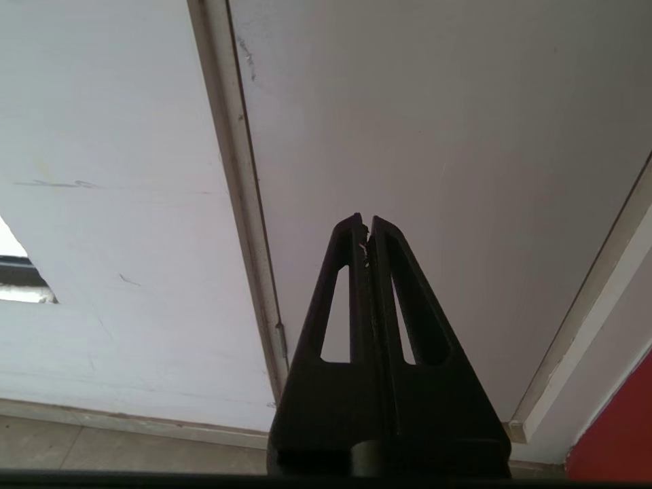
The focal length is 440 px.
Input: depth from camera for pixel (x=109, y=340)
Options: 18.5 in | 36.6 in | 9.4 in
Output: 36.6 in
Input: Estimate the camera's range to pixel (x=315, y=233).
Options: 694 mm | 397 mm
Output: 694 mm
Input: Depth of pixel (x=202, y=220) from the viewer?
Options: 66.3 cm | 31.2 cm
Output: 66.3 cm
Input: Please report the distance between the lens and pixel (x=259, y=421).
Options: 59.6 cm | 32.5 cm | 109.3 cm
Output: 109.3 cm
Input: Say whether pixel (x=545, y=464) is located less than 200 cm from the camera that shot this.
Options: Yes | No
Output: Yes
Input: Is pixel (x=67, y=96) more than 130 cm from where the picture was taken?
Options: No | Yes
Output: No
